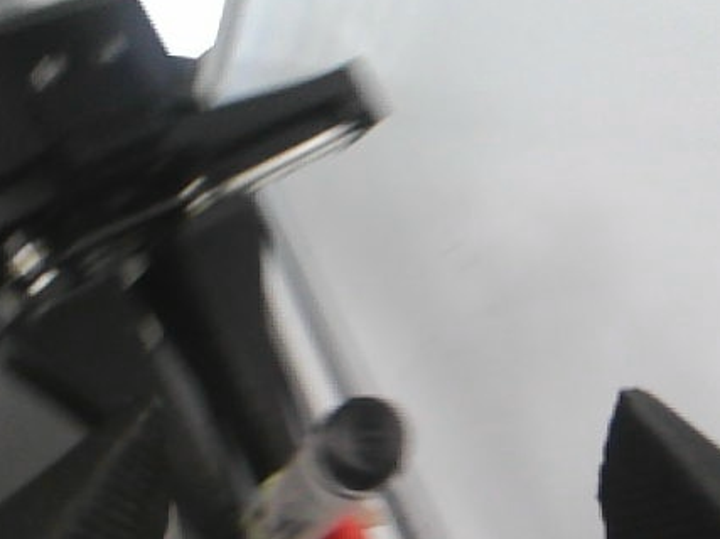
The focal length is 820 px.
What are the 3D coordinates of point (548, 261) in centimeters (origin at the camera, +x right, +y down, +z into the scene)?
(8.3, -0.3, 36.1)

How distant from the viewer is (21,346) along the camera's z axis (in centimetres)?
16.7

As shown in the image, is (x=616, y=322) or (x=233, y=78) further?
(x=233, y=78)

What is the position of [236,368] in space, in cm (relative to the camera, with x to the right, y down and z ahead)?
(-2.7, 2.2, 18.7)

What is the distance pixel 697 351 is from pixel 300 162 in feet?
0.541

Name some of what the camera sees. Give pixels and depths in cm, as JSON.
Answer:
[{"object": "marker", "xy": [334, 490], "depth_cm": 15.6}]

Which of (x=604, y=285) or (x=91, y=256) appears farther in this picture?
(x=604, y=285)

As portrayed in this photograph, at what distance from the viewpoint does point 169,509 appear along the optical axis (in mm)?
103

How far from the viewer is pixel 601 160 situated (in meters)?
0.333

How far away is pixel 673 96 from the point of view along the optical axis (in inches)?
11.75

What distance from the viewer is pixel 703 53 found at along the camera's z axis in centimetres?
28.6

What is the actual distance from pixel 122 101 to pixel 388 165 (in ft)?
1.105

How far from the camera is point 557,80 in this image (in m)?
0.357

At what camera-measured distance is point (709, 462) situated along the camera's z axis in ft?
0.300

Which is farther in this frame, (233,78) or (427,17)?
(233,78)

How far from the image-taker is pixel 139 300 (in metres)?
0.211

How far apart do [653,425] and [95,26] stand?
0.438 feet

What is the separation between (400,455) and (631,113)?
214 millimetres
